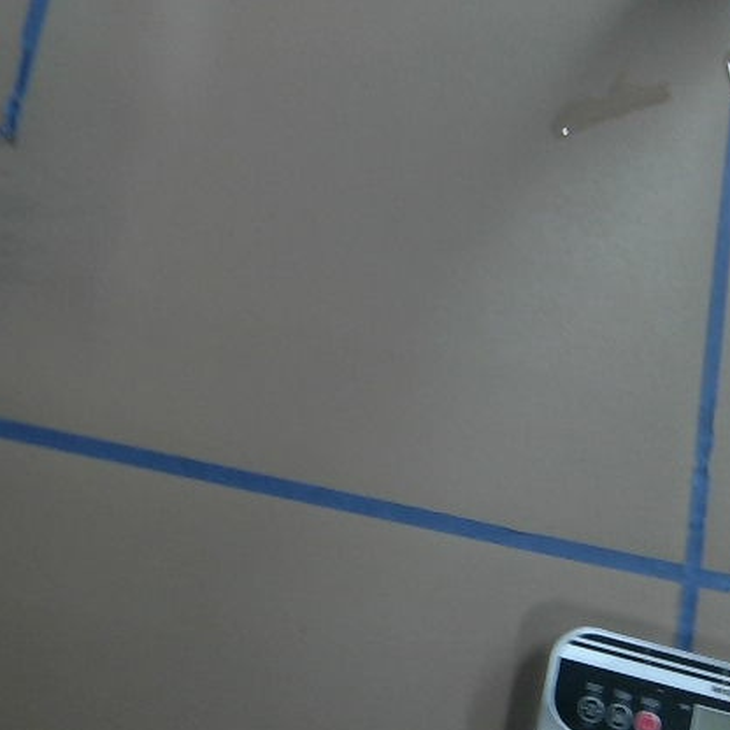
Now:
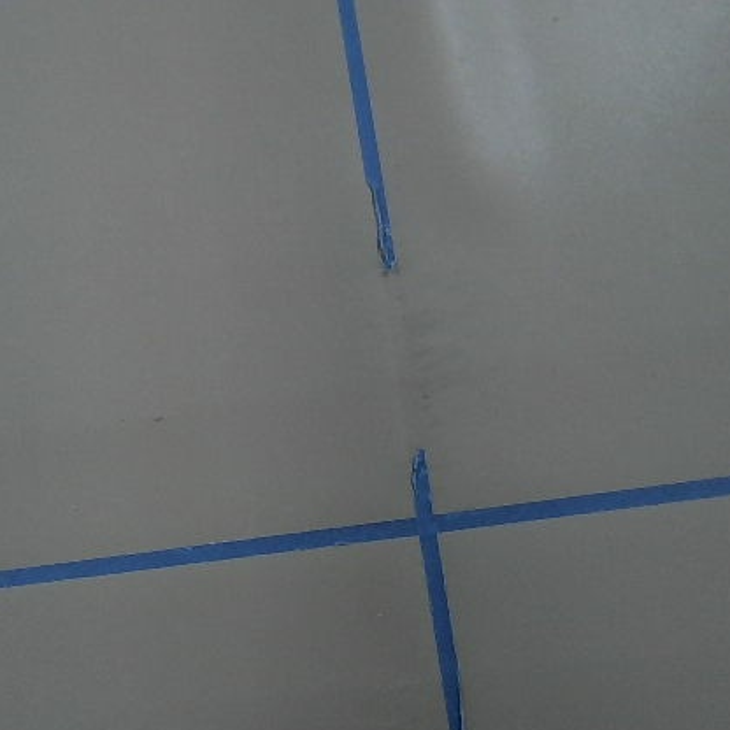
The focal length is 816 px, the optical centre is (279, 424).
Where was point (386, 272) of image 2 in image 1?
[2, 141]
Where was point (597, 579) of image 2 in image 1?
[81, 526]
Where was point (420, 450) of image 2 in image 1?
out of view
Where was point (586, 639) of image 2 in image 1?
[45, 581]
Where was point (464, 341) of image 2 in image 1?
[50, 241]
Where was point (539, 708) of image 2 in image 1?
out of view
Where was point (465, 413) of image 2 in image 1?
[21, 314]
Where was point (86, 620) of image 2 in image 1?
out of view
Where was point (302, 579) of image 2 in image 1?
out of view
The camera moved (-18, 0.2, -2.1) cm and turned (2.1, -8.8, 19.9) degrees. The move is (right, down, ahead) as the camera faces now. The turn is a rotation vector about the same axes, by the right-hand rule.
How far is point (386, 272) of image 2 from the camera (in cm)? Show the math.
Match in image 1: (2, 141)
Lens distortion: small
Without the rotation = (2, 141) rotated by (-2.1, 8.8, -19.9) degrees = (66, 269)
Disparity in x = 66 − 386 = -320 px
Pixels from centre = 66 − 279 = -213 px
Depth = (focal length × move right − pixels from centre × move ahead) ÷ disparity = (816 × (-18) − (-213) × (-2.1)) ÷ (-320) = (-14688 − 447.3) ÷ (-320) = -15135.3 ÷ (-320) = 47.3 cm
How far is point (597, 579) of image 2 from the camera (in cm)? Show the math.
Match in image 1: (81, 526)
Lens distortion: small
Without the rotation = (81, 526) rotated by (-2.1, 8.8, -19.9) degrees = (257, 593)
Disparity in x = 257 − 597 = -340 px
Pixels from centre = 257 − 279 = -22 px
Depth = (focal length × move right − pixels from centre × move ahead) ÷ disparity = (816 × (-18) − (-22) × (-2.1)) ÷ (-340) = (-14688 − 46.2) ÷ (-340) = -14734.2 ÷ (-340) = 43.3 cm
